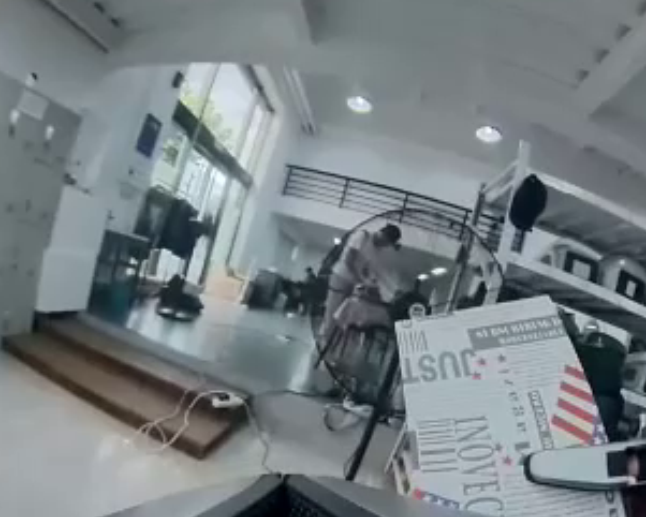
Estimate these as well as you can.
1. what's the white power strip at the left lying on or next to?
it's by the end of the brown step, with white cords trailing off it.
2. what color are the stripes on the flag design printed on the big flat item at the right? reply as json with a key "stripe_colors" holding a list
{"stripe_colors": ["red", "white"]}
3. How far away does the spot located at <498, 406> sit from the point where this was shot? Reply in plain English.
Maybe 0.25 metres.
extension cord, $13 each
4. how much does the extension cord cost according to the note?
$13 each
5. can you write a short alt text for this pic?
a tilted view of a bright, high-ceilinged room with tall windows, a big round fan and a person in a cap leaning over behind it.
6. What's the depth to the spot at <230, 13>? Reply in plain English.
That's 2.26 metres.
